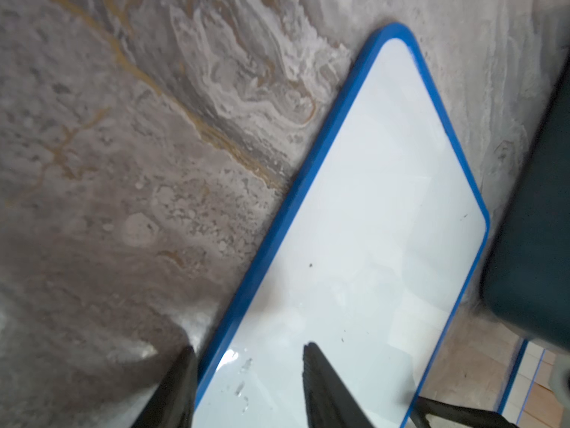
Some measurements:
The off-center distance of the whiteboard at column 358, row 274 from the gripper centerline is 5.8 centimetres right.
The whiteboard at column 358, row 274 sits 13.4 centimetres from the camera.
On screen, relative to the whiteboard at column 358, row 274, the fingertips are lower.
